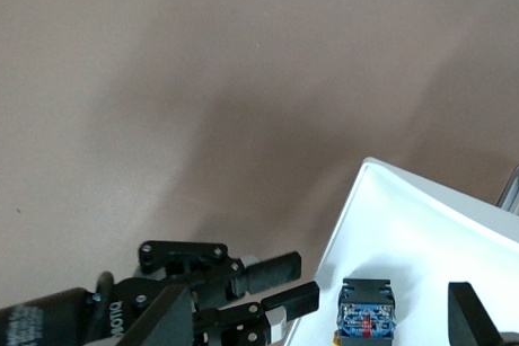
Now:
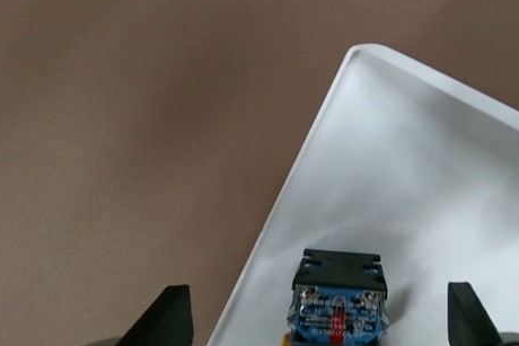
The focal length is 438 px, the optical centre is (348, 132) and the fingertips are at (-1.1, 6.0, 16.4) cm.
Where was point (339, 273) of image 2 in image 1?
[365, 294]
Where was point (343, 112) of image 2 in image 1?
[362, 198]
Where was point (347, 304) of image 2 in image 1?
[371, 313]
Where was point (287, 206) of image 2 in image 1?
[330, 255]
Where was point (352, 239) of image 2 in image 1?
[372, 269]
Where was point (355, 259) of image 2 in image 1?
[375, 284]
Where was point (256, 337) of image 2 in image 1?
[316, 334]
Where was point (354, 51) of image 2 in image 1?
[366, 165]
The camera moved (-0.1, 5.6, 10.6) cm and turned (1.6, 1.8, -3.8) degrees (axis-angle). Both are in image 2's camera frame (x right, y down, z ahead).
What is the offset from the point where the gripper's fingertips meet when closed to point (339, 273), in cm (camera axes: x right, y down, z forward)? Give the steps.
In image 1: (365, 294)
Lens distortion: small
Without the rotation = (365, 294) rotated by (-1.6, -1.8, 3.8) degrees = (340, 308)
Parallax in y = 308 - 273 = 35 px
Pixels from centre = 308 - 132 = 176 px
Depth = (focal length * move down - pixels from centre * move ahead) / parallax = (438 * 5.6 - 176 * 10.6) / 35 = (2452.8 - 1865.6) / 35 = 587.2 / 35 = 16.8 cm
Right of the camera = (x - centre x) * depth / focal length = (339 - 348) * 16.8 / 438 = -0.3 cm
Down from the camera = (y - centre y) * depth / focal length = (273 - 132) * 16.8 / 438 = 5.4 cm
From the fingertips = (right, down, depth) - fingertips = (-0.3, 5.4, 16.8) - (-1.1, 6.0, 16.4) = (0.8, -0.6, 0.4) cm
Is that point where the fingertips would close? yes
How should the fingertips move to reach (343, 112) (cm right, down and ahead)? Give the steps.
In image 1: (362, 198)
Lens distortion: small
Without the rotation = (362, 198) rotated by (-1.6, -1.8, 3.8) degrees = (343, 211)
Parallax in y = 211 - 112 = 99 px
Pixels from centre = 211 - 132 = 79 px
Depth = (focal length * move down - pixels from centre * move ahead) / parallax = (438 * 5.6 - 79 * 10.6) / 99 = (2452.8 - 837.4) / 99 = 1615.4 / 99 = 16.3 cm
Right of the camera = (x - centre x) * depth / focal length = (343 - 348) * 16.3 / 438 = -0.2 cm
Down from the camera = (y - centre y) * depth / focal length = (112 - 132) * 16.3 / 438 = -0.7 cm
From the fingertips = (right, down, depth) - fingertips = (-0.2, -0.7, 16.3) - (-1.1, 6.0, 16.4) = (0.9, -6.7, -0.1) cm
Is that point where the fingertips would close? no
